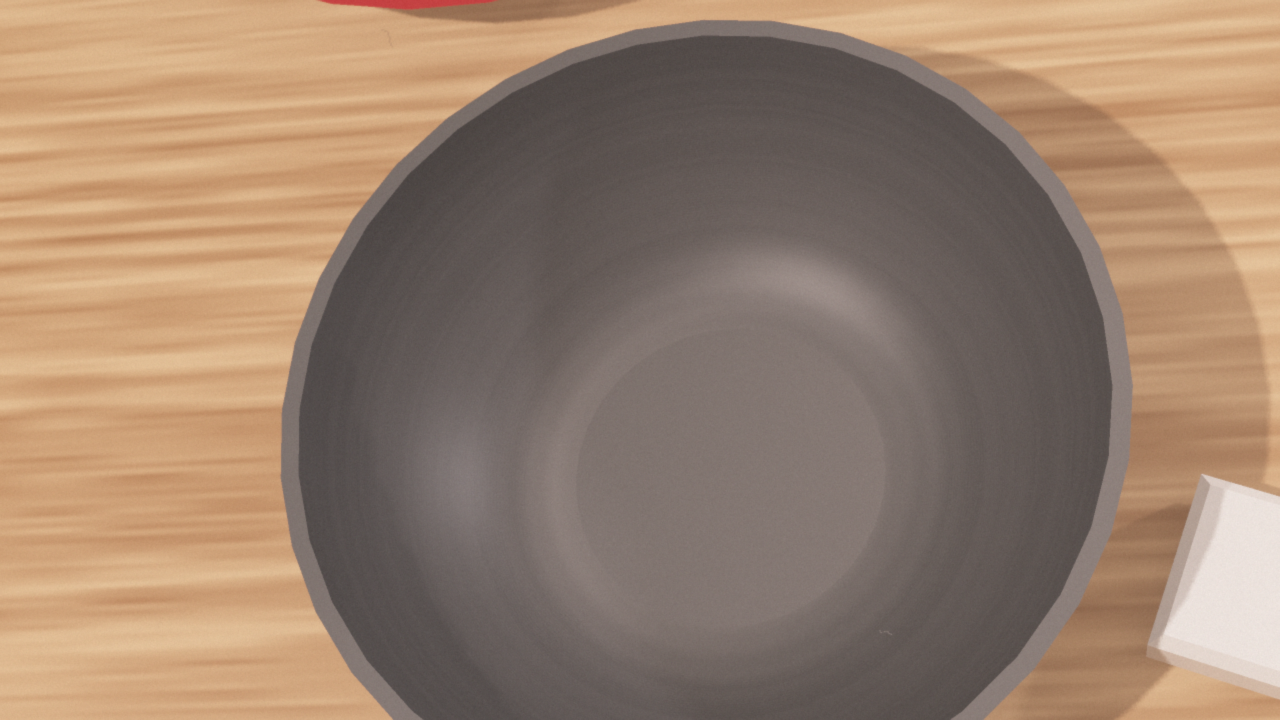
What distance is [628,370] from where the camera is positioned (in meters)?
0.383

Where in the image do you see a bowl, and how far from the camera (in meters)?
(708, 395), 0.379 meters

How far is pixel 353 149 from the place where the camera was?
41.5 centimetres

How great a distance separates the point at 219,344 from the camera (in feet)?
1.331

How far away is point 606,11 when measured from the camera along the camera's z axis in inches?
16.36

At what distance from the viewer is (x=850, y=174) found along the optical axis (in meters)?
0.370

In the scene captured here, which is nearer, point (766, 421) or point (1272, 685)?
point (1272, 685)

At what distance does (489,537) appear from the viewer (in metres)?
0.371

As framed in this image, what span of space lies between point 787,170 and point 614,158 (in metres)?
0.030

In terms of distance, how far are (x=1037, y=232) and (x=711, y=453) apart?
70mm

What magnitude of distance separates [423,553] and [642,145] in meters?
0.080

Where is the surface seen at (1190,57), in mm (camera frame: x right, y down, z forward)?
(99, -55, 389)

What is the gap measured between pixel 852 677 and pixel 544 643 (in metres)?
0.052

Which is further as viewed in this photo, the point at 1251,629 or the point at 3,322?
the point at 3,322

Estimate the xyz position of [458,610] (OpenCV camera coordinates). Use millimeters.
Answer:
(-30, 42, 359)

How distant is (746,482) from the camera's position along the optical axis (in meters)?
0.371

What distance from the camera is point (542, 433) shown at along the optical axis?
381mm

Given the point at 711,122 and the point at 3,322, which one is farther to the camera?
the point at 3,322
